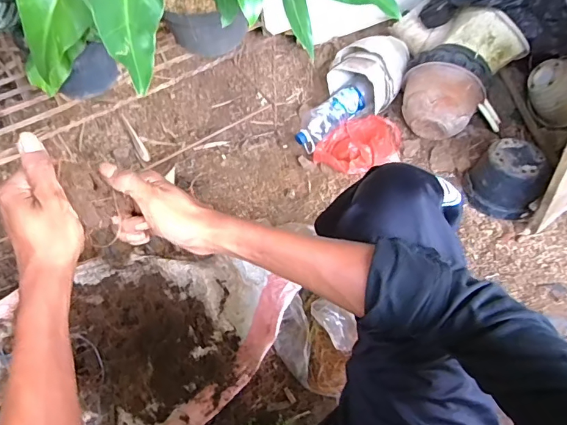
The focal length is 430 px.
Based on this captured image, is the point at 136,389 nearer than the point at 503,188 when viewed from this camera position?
Yes

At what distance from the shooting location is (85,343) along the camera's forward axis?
883 mm

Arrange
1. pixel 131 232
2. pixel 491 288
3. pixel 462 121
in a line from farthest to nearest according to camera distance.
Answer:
pixel 462 121, pixel 131 232, pixel 491 288

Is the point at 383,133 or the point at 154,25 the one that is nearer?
the point at 154,25

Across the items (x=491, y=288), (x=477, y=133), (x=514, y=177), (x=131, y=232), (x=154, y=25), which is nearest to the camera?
(x=491, y=288)

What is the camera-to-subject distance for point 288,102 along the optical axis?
1.33 m

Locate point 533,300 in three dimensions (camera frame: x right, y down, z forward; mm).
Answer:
(536, 189, 886)

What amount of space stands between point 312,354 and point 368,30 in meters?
1.06

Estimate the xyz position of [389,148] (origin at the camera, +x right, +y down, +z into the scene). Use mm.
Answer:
(285, -169, 1148)

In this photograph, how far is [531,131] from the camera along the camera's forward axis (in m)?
1.22

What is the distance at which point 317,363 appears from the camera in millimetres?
818

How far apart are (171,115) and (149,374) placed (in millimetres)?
772

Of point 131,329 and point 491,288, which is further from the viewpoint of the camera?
point 131,329

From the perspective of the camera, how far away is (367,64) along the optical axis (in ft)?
3.85

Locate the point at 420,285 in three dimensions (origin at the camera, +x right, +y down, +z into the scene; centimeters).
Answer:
(12.2, 6.5, 37.3)

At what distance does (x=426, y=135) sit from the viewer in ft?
3.87

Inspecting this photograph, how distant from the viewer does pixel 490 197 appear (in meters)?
1.02

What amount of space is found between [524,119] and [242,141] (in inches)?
32.36

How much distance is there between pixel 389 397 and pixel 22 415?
0.34 m

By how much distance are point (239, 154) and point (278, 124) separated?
15.8 cm

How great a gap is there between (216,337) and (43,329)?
570 mm

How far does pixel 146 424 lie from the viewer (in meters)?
0.80

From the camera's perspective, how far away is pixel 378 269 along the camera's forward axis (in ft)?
1.25
